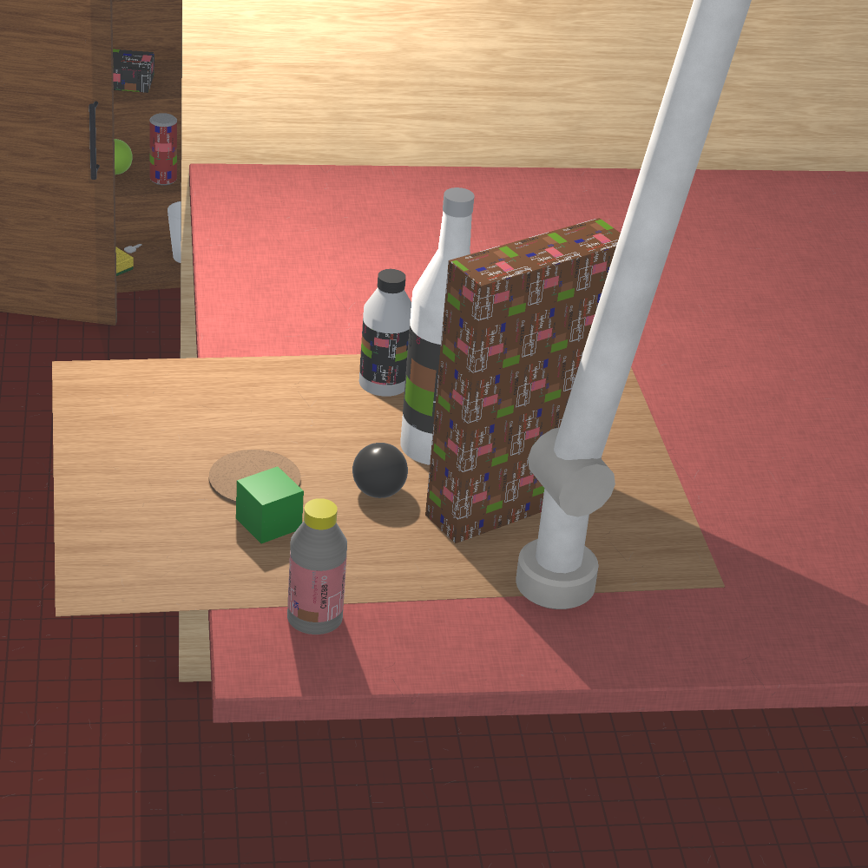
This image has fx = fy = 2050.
how far away is the bottle at pixel (385,336) from the box at pixel (509,370) Answer: Measured in 3D, the distance from the box at pixel (509,370) to the bottle at pixel (385,336) is 0.28 m.
Say the depth of point (282,263). Answer: From where the picture was taken, point (282,263) is about 2.47 m away.
What is the distance between the camera and the box at pixel (509,370)? Answer: The camera is separated from the box at pixel (509,370) by 1.96 m.
distance camera the bottle at pixel (385,336) Answer: The distance between the lens and the bottle at pixel (385,336) is 2.21 m.
